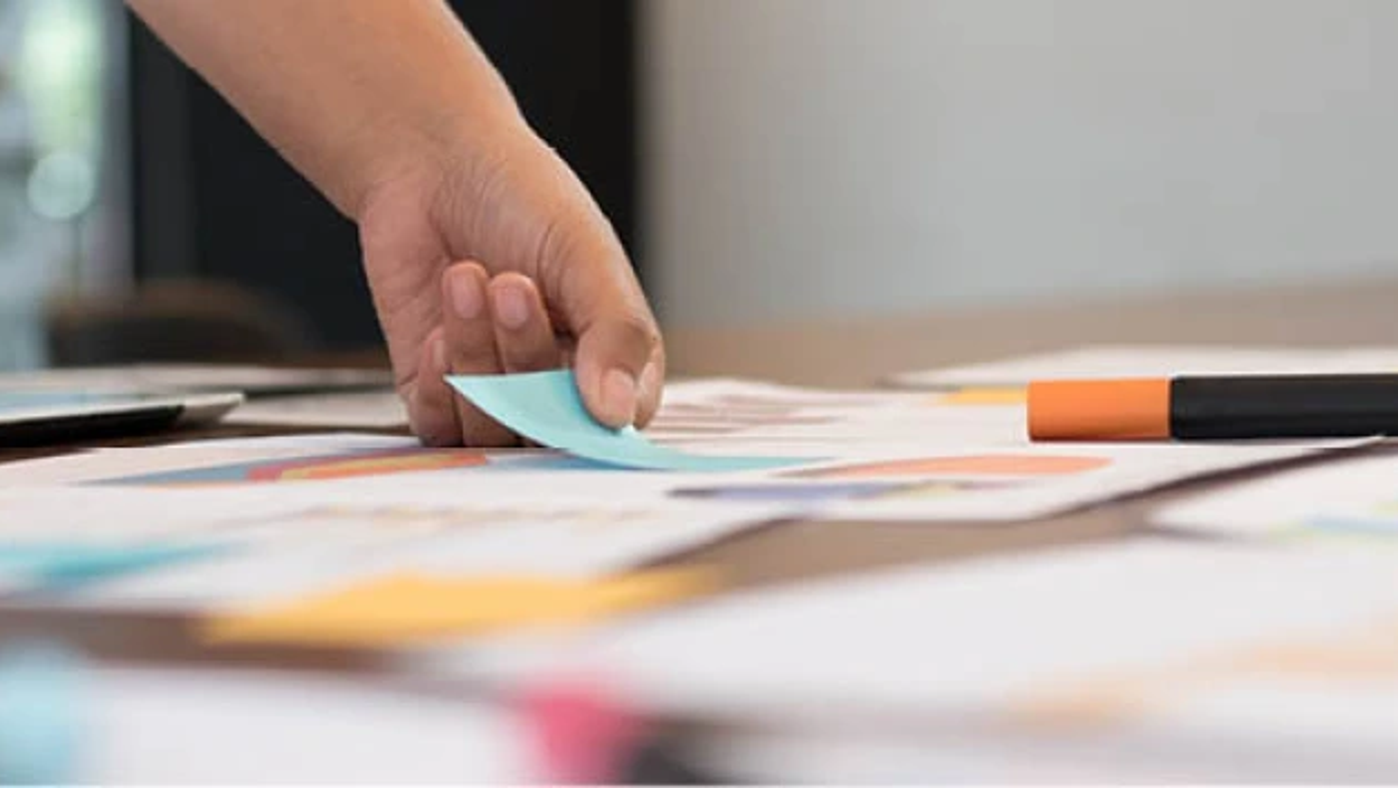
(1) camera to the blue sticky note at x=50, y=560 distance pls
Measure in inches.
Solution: 25.1 inches
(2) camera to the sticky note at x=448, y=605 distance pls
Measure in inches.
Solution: 22.8 inches
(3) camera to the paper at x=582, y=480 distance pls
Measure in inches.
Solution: 31.0 inches
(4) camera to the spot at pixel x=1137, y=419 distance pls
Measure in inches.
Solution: 34.4 inches
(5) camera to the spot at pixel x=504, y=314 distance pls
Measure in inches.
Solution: 37.5 inches
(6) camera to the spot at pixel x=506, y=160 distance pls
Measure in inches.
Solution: 40.8 inches
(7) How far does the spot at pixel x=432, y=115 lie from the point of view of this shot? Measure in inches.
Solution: 41.9 inches
